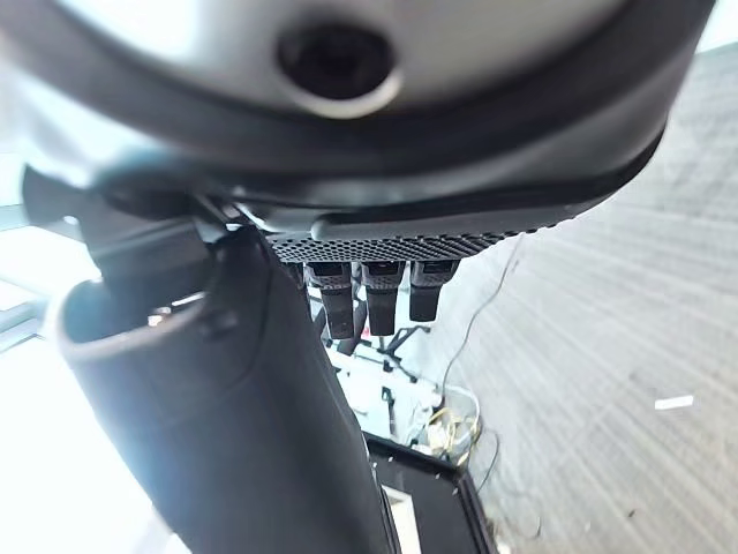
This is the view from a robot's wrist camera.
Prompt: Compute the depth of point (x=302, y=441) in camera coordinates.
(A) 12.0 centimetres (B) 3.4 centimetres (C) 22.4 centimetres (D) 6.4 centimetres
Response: (D)

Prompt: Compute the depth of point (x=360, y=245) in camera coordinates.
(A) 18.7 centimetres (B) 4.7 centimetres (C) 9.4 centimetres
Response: (C)

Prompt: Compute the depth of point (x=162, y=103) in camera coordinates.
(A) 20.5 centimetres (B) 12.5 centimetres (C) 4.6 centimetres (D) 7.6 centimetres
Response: (C)

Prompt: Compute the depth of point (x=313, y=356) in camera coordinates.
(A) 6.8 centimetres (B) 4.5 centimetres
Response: (A)

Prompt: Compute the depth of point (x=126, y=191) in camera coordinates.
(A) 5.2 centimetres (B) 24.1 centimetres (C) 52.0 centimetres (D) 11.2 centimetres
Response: (A)

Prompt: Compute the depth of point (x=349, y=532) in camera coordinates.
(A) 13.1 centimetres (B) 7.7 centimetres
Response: (B)

